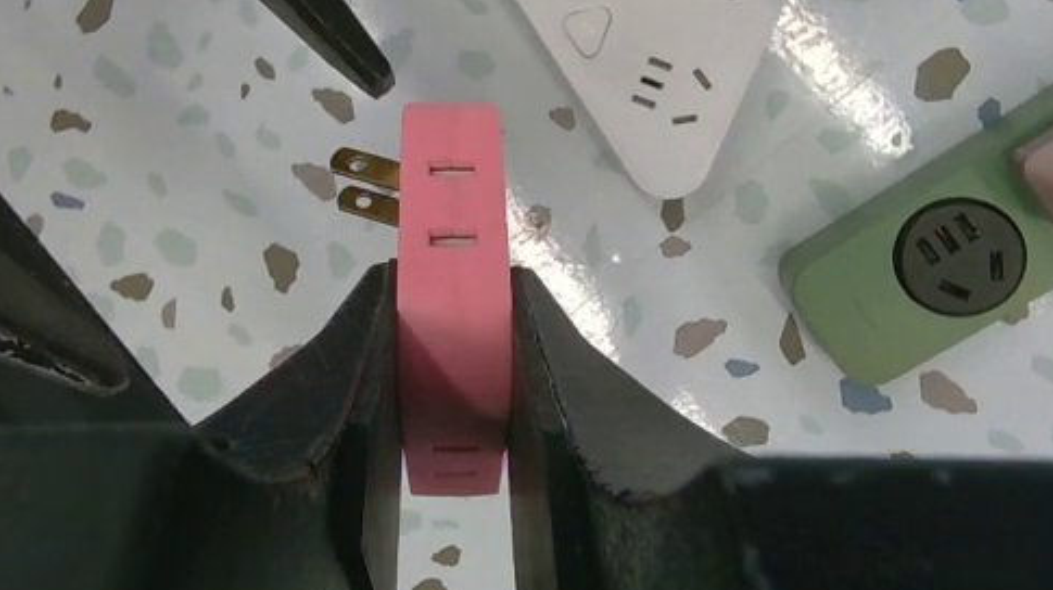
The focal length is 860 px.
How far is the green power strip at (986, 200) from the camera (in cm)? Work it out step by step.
Real size ≈ 5.2 cm
Endpoints: (953, 147), (1045, 294)
Apparent size = √((1045 − 953)² + (294 − 147)²) = 173 px
Depth = focal length × real size ÷ apparent size = 860 × 5.2 ÷ 173 = 25.8 cm
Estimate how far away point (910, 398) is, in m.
0.294
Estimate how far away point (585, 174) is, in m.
0.309
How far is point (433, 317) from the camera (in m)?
0.118
